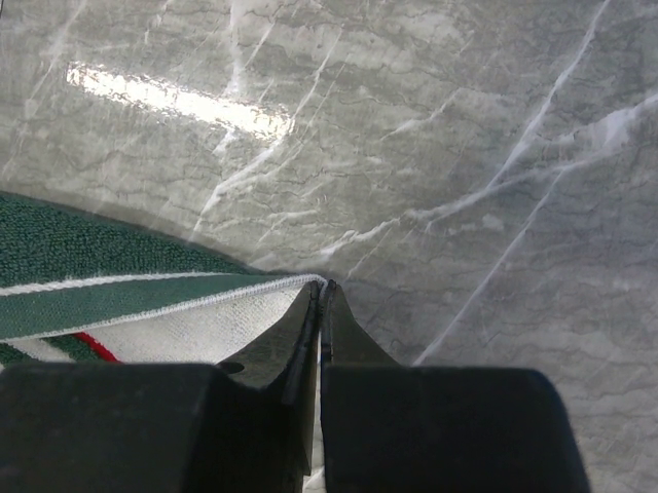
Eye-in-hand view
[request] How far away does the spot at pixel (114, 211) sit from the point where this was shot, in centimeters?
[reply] about 15.9 cm
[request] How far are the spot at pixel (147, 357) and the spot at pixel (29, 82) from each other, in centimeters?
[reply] about 11.6 cm
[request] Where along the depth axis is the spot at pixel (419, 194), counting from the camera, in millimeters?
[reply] about 155 mm
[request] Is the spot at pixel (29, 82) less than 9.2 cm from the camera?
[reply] no
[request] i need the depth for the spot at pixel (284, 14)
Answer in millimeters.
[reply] about 144 mm
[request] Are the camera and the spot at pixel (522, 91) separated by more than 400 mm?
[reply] no
